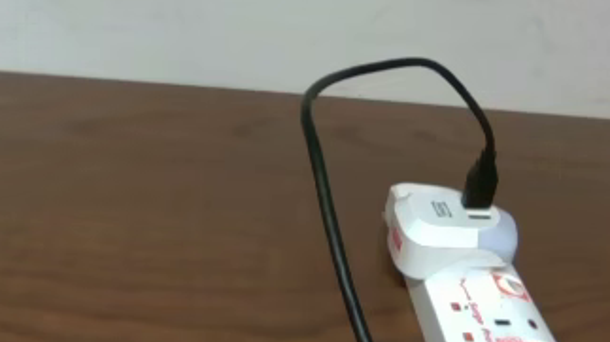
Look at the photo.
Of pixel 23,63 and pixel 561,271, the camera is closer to pixel 561,271.
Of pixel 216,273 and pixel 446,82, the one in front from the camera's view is pixel 216,273.
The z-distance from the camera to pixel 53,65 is 58.1 centimetres.
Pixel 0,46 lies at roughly 57.0 centimetres from the camera.
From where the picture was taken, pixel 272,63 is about 59.4 centimetres away.
